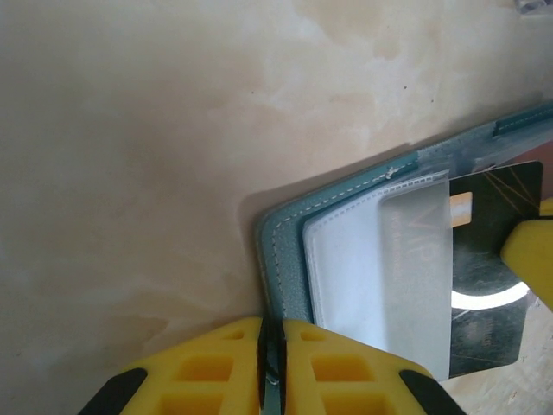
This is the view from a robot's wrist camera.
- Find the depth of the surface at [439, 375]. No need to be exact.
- 13 centimetres.
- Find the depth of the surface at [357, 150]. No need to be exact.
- 9 centimetres.
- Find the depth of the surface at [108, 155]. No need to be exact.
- 6 centimetres.
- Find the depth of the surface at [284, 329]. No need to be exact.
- 8 centimetres.
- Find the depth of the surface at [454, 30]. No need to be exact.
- 10 centimetres.
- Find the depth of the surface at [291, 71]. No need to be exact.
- 8 centimetres.
